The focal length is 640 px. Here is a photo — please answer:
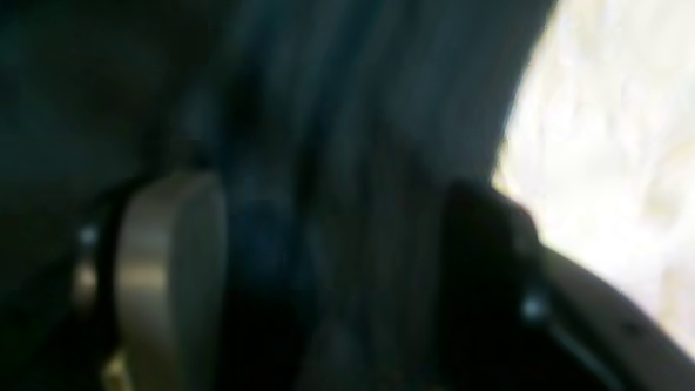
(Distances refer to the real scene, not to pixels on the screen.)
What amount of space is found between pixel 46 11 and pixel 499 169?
0.104 m

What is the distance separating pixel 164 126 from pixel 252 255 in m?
0.035

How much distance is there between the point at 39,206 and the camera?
13.8cm

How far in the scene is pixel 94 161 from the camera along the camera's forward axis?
140mm

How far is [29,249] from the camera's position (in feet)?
0.447

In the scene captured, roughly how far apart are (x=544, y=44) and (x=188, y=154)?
78 millimetres

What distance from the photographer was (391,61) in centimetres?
13.3

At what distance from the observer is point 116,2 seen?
0.469 feet

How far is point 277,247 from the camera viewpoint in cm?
13.1

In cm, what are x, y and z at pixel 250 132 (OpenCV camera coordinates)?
(-2.0, -1.3, 13.5)

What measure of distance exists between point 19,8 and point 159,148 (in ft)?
0.146

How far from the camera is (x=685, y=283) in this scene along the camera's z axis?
0.445 ft

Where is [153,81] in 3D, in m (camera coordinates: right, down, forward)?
(-0.042, -0.024, 0.141)

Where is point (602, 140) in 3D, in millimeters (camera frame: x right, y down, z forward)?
(54, -11, 141)

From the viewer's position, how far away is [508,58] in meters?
0.136

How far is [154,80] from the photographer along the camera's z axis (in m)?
0.141

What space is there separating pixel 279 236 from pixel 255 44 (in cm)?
4.1
